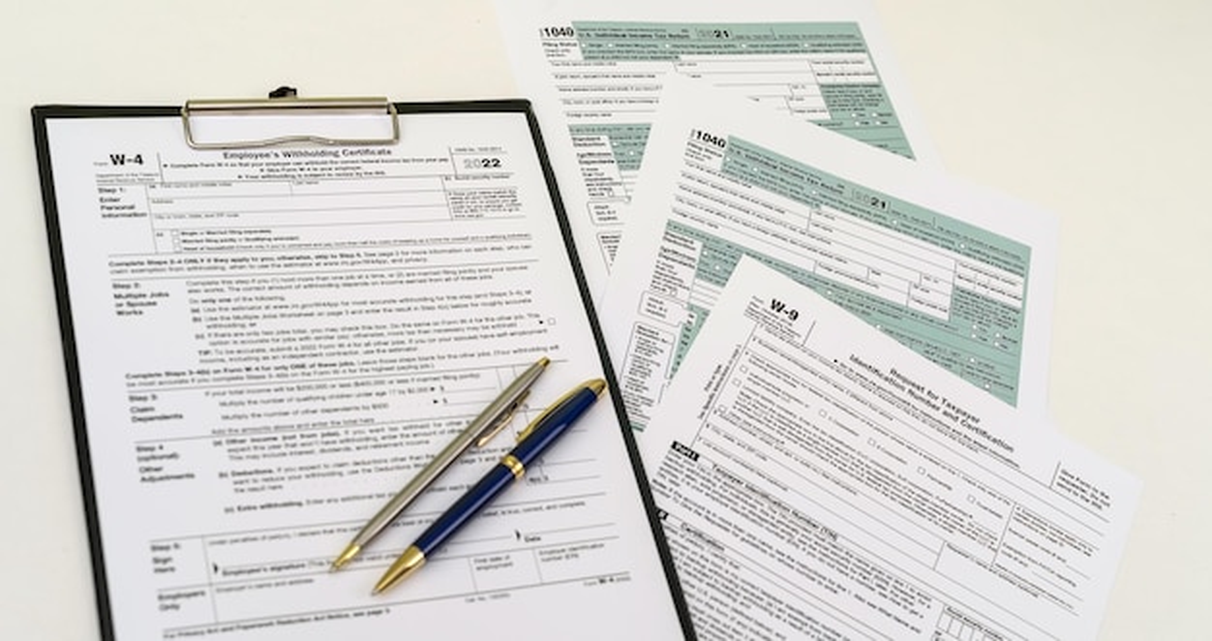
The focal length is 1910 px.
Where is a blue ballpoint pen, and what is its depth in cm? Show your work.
Location: (496, 479)
Opposite edges: (374, 593), (603, 380)
Span in the image = sqrt((603 - 374)^2 + (593 - 380)^2) = 313 px
Actual span ≈ 13.4 cm
Distance from the camera = focal length * actual span / span in the image = 1910 * 13.4 / 313 = 81.8 cm
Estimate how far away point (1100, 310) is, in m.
1.016
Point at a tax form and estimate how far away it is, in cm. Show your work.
Location: (825, 244)
Opposite edges: (632, 206), (1054, 287)
Span in the image = sqrt((1054 - 632)^2 + (287 - 206)^2) = 430 px
Actual span ≈ 22.0 cm
Distance from the camera = focal length * actual span / span in the image = 1910 * 22.0 / 430 = 97.7 cm
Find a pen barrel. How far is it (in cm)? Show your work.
Location: (465, 508)
Opposite edges: (421, 549), (510, 469)
Span in the image = sqrt((510 - 421)^2 + (549 - 469)^2) = 120 px
Actual span ≈ 5.0 cm
Distance from the camera = focal length * actual span / span in the image = 1910 * 5.0 / 120 = 79.6 cm
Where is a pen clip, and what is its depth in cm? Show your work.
Location: (546, 413)
Opposite edges: (517, 440), (579, 386)
Span in the image = sqrt((579 - 517)^2 + (440 - 386)^2) = 82 px
Actual span ≈ 3.6 cm
Distance from the camera = focal length * actual span / span in the image = 1910 * 3.6 / 82 = 83.9 cm
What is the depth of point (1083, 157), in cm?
108.5
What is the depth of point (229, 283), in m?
0.835
